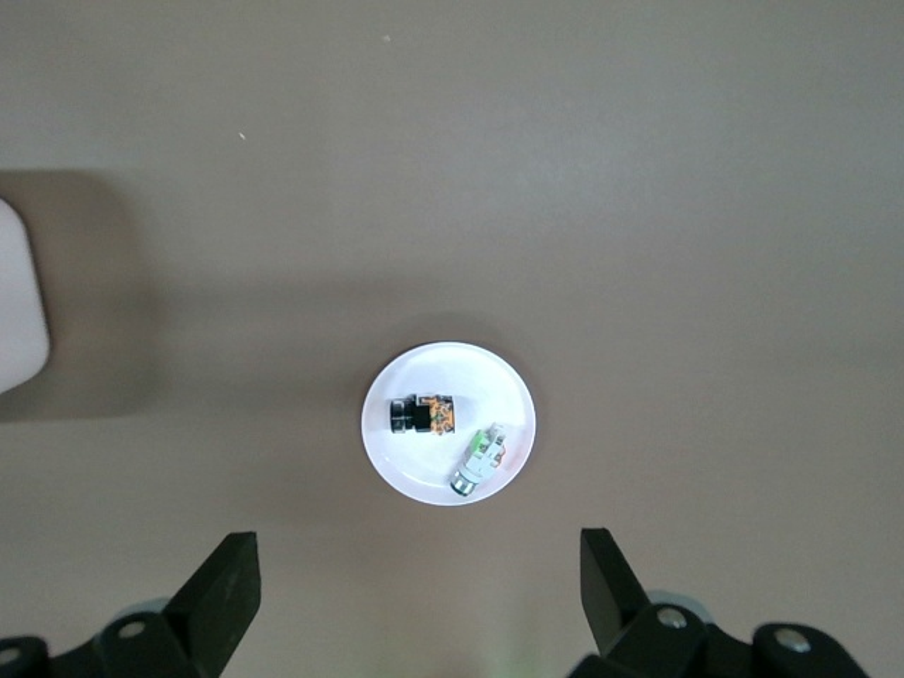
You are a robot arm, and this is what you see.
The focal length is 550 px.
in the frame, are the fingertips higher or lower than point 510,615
higher
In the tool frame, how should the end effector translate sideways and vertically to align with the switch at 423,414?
0.7 inches to the left; 2.5 inches down
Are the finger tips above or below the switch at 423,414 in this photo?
below
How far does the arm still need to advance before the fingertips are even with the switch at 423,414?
~15.7 inches
